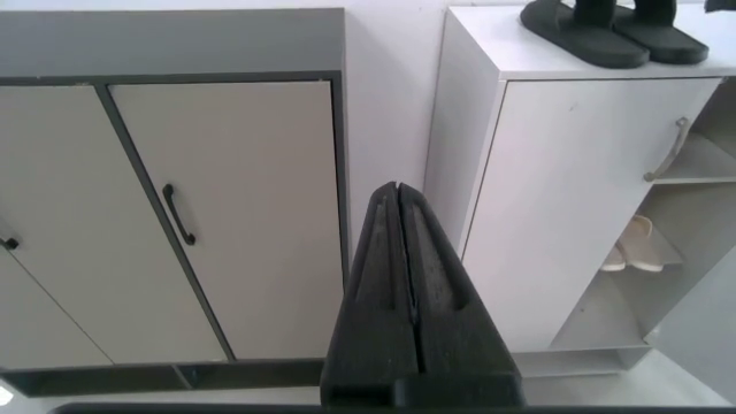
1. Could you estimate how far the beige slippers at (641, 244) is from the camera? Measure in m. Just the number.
0.688
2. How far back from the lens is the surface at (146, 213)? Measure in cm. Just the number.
48.4
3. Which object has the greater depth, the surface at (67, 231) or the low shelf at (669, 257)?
low shelf at (669, 257)
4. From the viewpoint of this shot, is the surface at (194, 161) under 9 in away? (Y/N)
N
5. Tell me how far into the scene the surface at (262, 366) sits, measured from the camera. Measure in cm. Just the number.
83.1
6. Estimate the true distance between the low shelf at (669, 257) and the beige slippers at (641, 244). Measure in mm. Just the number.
54
